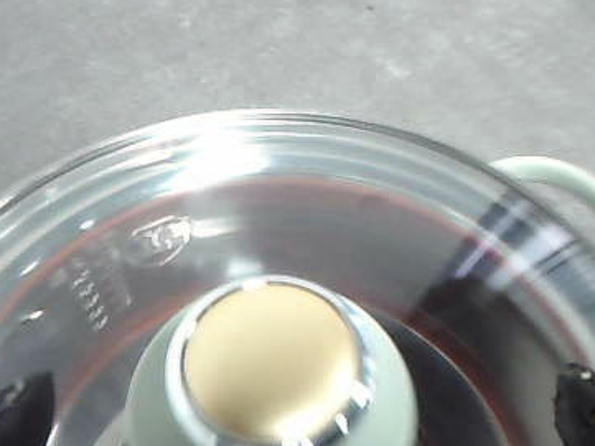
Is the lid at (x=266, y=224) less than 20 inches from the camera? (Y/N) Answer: Y
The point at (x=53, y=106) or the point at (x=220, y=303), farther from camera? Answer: The point at (x=53, y=106) is further.
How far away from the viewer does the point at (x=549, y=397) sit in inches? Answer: It's about 10.4 inches away.
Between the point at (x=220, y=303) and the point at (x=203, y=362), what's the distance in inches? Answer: Straight line: 0.6 inches.
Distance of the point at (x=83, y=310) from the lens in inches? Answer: The depth is 10.8 inches.
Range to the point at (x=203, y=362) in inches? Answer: 6.5 inches.
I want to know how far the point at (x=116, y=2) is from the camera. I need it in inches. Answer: 19.7 inches or so.
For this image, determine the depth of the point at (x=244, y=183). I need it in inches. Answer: Close to 10.8 inches.
